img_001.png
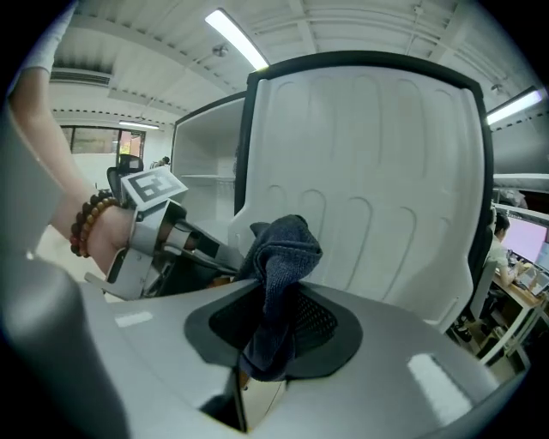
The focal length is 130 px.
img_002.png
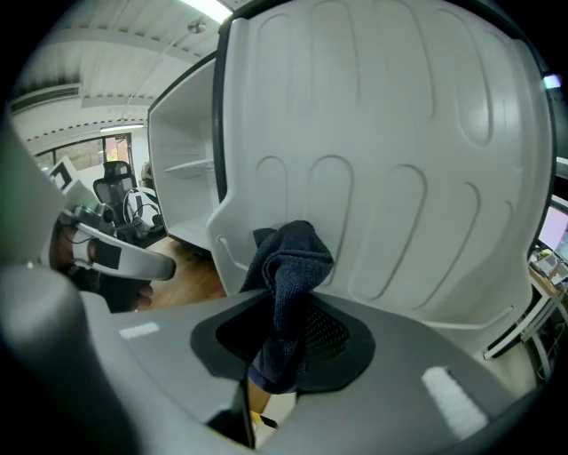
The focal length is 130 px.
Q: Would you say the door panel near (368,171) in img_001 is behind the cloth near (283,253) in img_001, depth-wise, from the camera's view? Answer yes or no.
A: yes
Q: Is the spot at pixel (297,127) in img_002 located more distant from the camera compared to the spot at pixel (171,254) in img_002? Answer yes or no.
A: no
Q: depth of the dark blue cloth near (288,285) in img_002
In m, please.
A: 0.089 meters
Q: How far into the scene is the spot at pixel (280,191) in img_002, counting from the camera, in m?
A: 0.125 meters
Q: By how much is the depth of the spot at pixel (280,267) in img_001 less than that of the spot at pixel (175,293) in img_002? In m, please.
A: 0.149 meters
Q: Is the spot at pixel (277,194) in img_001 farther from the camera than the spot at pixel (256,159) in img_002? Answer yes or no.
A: yes
